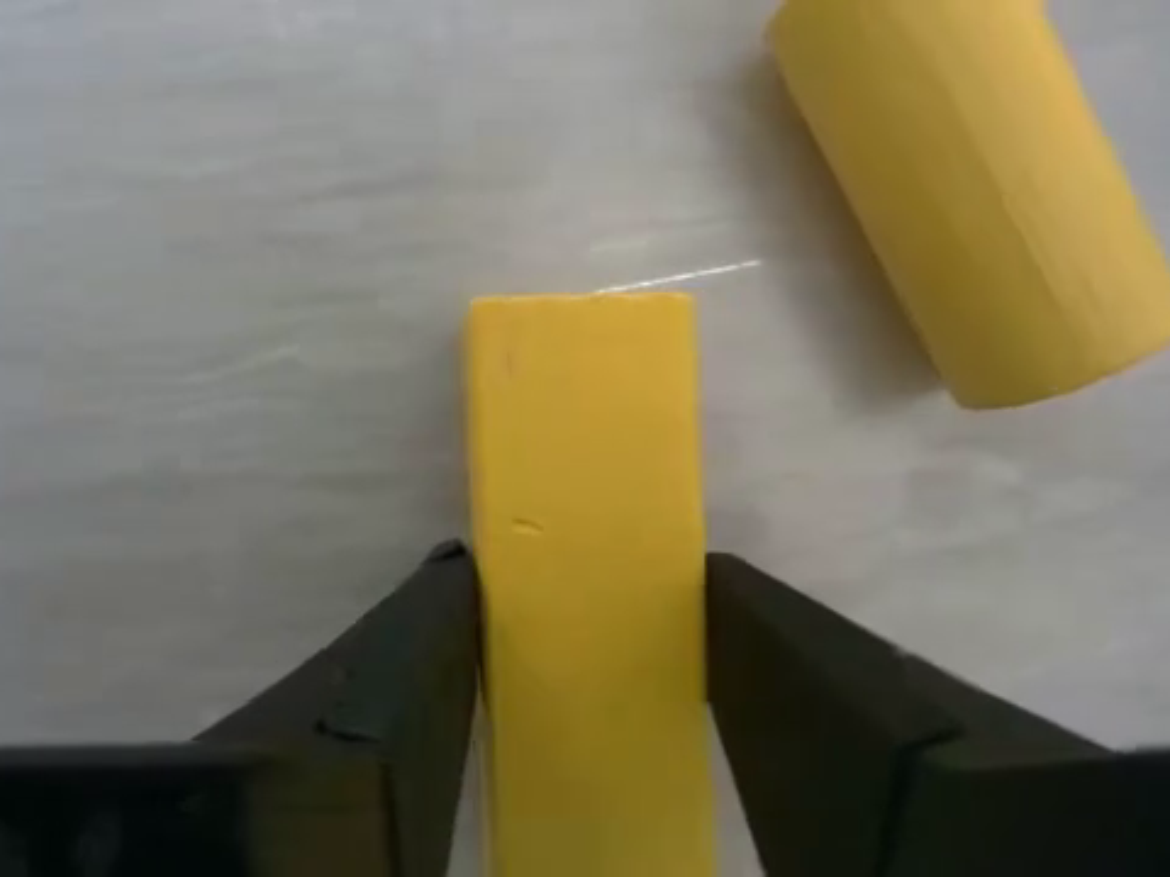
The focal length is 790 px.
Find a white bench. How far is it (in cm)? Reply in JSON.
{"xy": [101, 293], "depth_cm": 9.9}
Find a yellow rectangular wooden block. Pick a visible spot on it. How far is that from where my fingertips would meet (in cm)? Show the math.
Where the fingertips would meet: at (592, 584), depth ≈ 11.0 cm
Yellow rectangular wooden block: at (586, 439), depth ≈ 9.7 cm
Forward = object depth - fingertip depth = 9.7 - 11.0 = -1.3 cm
Right of the fingertips ≈ -0.2 cm
Down from the fingertips ≈ -2.0 cm
Distance = √(forward² + right² + down²) = √((-1.3)² + (-0.2)² + (-2.0)²) = 2.4 cm
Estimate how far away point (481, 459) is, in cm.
9.6
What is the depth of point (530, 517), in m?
0.096
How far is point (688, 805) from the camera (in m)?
0.097
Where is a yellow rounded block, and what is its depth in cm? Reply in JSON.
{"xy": [976, 196], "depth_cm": 9.4}
